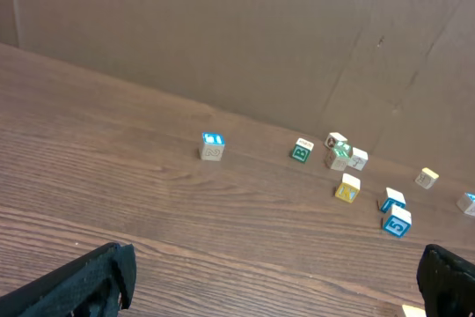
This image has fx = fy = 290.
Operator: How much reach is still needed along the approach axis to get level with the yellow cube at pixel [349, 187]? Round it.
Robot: ~31 cm
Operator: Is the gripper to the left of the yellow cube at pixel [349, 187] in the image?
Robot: Yes
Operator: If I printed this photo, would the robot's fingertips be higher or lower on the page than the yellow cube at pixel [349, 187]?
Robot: Lower
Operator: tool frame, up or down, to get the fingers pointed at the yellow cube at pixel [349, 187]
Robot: Down
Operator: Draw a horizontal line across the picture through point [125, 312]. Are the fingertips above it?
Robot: Yes
